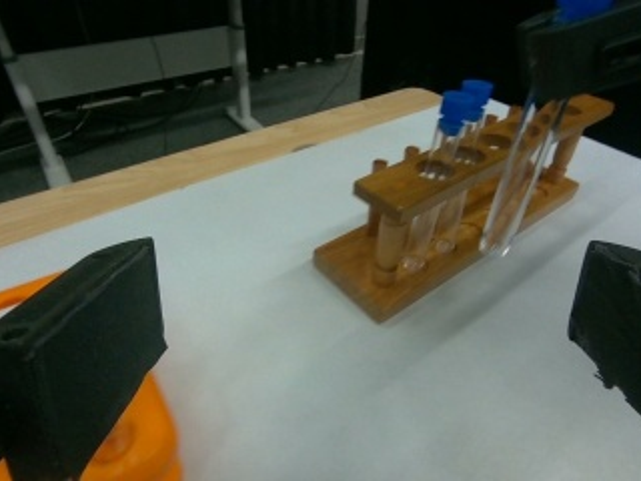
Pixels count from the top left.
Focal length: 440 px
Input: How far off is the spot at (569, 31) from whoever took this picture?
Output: Estimated at 13.4 cm.
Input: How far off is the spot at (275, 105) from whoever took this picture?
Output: Estimated at 206.3 cm.
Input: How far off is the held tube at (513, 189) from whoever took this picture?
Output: Estimated at 18.0 cm.
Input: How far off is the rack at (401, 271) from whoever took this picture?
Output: Estimated at 28.2 cm.
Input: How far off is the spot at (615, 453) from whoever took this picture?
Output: Estimated at 20.8 cm.
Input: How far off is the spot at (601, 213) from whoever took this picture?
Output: Estimated at 36.5 cm.
